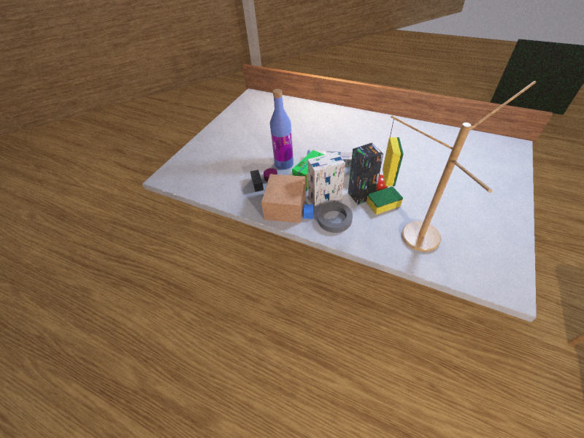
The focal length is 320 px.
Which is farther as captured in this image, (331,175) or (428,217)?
(331,175)

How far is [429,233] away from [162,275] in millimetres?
1692

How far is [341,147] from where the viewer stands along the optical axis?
4.288 ft

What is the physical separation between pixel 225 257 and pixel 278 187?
3.938ft

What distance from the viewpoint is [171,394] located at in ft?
5.20

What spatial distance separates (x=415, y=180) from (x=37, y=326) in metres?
2.22

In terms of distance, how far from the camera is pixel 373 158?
957 millimetres

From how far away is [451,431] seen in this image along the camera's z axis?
4.672ft

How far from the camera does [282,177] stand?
1.08 metres

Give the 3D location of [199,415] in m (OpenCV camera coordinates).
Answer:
(-0.444, 0.946, 1.517)

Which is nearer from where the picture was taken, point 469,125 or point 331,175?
point 469,125

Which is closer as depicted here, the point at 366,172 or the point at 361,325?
the point at 366,172

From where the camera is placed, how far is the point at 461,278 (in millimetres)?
885

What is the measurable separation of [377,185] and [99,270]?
6.340 ft

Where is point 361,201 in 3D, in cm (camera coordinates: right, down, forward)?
(24.0, -5.9, 108.7)

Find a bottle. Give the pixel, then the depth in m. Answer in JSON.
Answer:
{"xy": [281, 133], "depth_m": 1.112}

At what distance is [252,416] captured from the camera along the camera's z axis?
4.932 ft

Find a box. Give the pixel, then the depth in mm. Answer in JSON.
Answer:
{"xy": [284, 198], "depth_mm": 1010}

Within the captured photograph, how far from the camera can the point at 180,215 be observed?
94.23 inches

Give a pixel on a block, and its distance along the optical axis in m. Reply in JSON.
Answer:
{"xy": [308, 211], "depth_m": 1.041}
